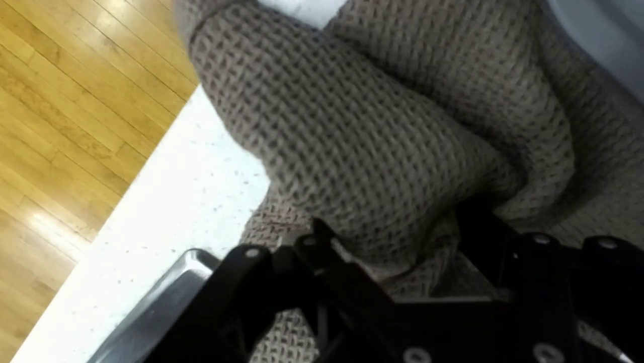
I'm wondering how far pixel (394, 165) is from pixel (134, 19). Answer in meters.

1.134m

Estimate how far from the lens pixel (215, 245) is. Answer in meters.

0.194m

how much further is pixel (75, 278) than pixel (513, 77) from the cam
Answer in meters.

0.086m

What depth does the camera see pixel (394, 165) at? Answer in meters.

0.123m

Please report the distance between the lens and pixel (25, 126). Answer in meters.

1.155m

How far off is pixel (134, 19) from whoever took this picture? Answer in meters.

1.015m

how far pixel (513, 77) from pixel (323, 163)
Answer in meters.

0.073m

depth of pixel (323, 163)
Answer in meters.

0.121m

